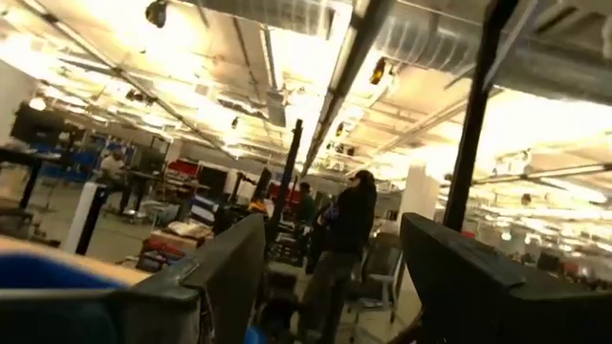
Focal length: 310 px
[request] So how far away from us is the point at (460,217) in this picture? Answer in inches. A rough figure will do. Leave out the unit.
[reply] 28
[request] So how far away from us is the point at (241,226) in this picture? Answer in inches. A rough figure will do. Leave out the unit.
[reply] 4
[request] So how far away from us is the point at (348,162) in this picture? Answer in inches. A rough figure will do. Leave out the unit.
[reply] 202
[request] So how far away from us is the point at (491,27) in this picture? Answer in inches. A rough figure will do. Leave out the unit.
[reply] 30
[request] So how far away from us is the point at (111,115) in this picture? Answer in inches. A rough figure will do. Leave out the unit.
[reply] 189
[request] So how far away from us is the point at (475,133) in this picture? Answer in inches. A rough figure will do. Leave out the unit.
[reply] 29
